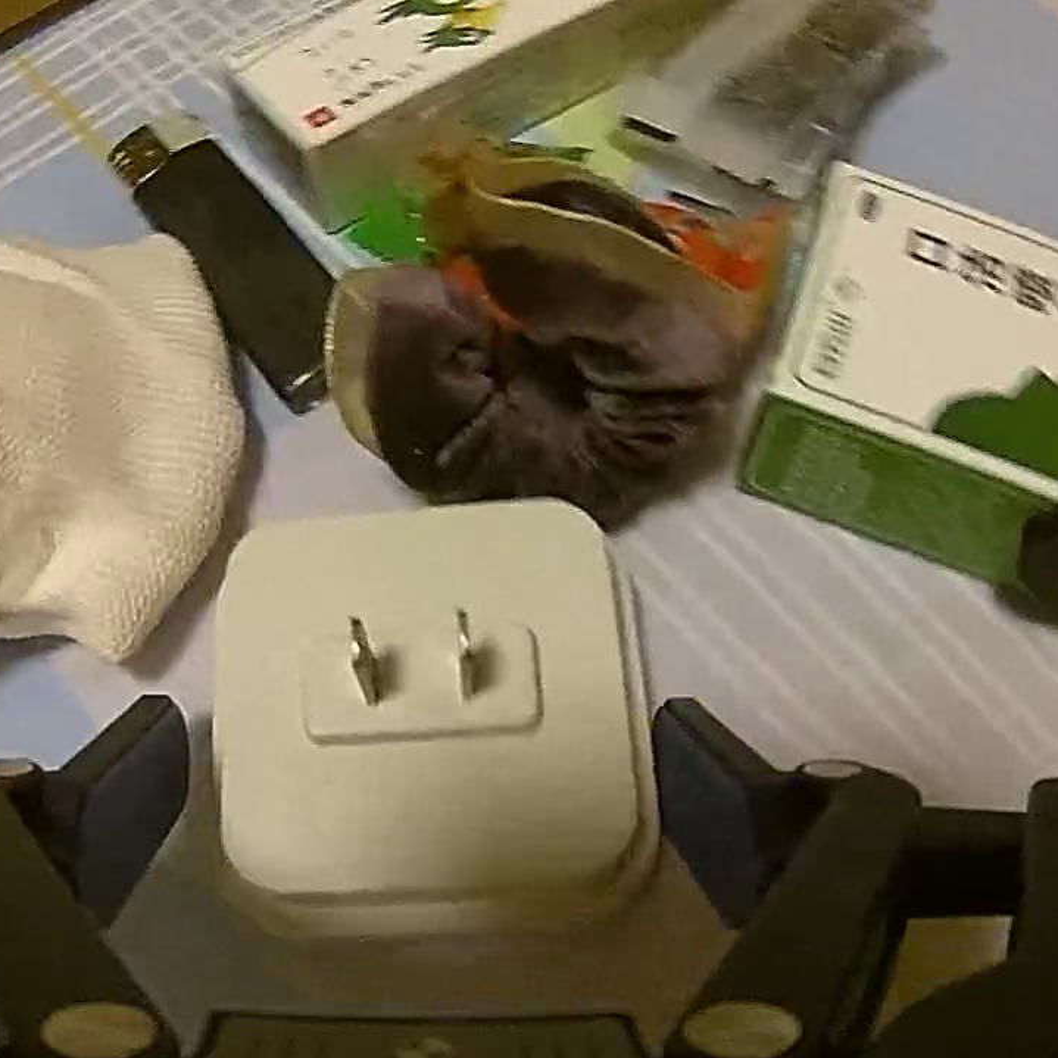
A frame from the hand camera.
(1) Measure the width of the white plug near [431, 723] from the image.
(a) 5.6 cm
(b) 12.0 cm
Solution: (a)
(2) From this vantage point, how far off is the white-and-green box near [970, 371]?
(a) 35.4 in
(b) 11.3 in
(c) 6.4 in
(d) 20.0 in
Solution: (c)
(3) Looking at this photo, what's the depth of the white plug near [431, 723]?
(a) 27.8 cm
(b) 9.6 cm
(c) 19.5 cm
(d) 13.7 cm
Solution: (d)
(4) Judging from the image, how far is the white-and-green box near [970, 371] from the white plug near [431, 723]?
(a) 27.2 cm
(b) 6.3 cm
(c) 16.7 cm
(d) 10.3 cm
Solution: (d)
